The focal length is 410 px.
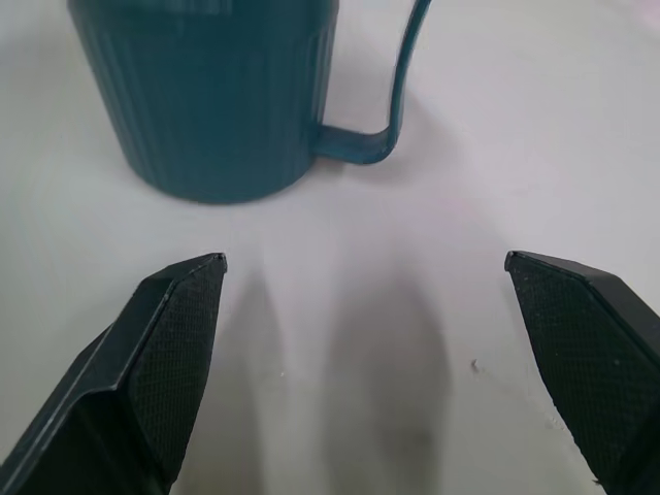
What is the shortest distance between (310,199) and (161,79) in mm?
63

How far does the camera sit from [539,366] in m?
0.09

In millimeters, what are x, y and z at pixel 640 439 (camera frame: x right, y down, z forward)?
(47, 29, 60)

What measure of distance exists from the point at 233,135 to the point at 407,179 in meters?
0.07

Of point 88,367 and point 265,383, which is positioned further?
point 265,383

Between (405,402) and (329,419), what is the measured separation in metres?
0.02

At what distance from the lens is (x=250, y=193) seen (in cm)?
14.1

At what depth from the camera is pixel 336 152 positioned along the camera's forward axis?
0.15 m

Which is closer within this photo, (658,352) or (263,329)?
(658,352)

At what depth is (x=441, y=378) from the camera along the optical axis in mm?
109

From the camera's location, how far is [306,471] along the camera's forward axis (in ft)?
0.30

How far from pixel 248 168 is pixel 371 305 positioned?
5.9 cm

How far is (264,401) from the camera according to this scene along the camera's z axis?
0.10 meters

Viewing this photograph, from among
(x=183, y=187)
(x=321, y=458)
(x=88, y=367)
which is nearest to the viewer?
(x=88, y=367)

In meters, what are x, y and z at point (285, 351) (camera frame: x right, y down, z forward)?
(-0.011, 0.028, 0.111)

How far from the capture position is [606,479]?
0.07 m

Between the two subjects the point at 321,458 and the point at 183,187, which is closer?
the point at 321,458

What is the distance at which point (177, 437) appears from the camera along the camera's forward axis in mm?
70

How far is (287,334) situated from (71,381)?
0.06m

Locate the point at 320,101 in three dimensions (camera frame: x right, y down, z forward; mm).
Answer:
(-2, -51, 141)

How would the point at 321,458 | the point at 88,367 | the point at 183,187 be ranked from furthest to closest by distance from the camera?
1. the point at 183,187
2. the point at 321,458
3. the point at 88,367

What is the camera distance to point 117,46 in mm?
99
